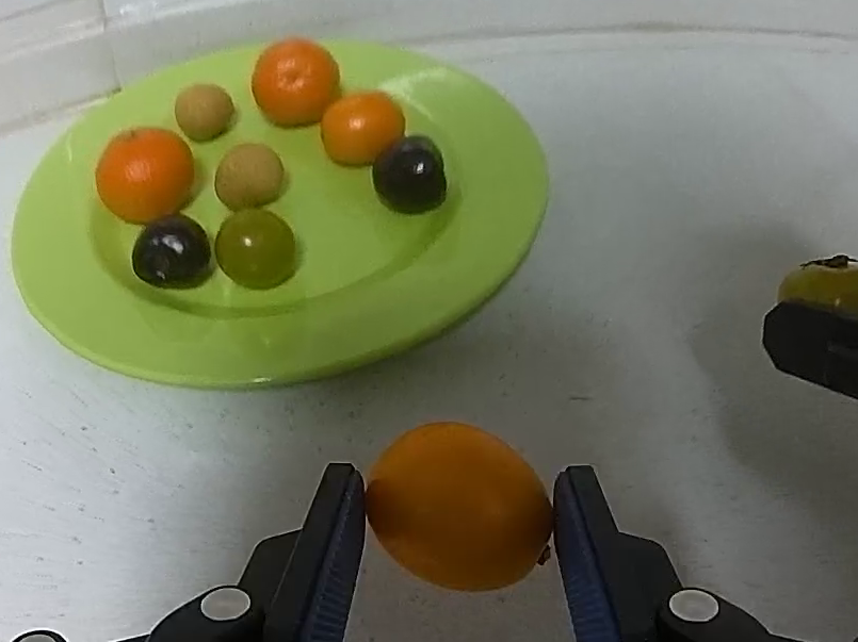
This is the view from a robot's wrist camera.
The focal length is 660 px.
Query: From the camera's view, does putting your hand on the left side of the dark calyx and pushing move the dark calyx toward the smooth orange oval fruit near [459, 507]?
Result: No
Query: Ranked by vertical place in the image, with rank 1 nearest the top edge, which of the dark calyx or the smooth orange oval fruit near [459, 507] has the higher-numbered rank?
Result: The smooth orange oval fruit
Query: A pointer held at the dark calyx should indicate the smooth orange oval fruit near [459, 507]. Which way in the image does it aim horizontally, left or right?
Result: Left
